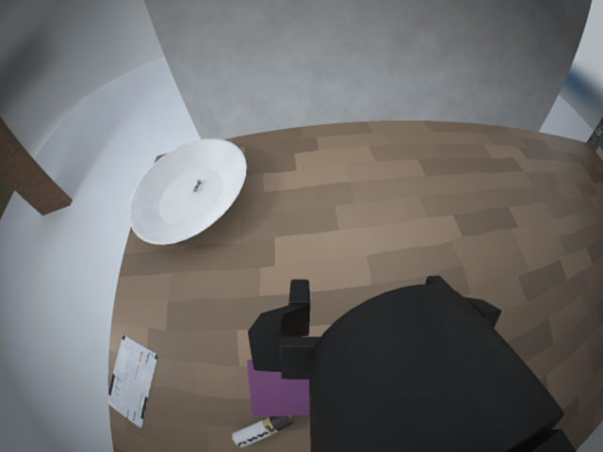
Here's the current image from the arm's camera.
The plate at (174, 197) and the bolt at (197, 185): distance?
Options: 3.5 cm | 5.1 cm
3.5 cm
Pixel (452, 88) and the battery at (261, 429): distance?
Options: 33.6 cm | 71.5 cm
71.5 cm
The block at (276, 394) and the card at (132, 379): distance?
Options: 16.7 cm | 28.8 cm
16.7 cm
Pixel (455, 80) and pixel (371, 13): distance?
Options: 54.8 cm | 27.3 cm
27.3 cm
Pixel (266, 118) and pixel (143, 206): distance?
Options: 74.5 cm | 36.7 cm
36.7 cm
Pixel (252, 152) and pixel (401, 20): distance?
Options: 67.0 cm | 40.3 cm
40.3 cm
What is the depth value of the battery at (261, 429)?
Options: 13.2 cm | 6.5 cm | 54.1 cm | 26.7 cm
13.2 cm
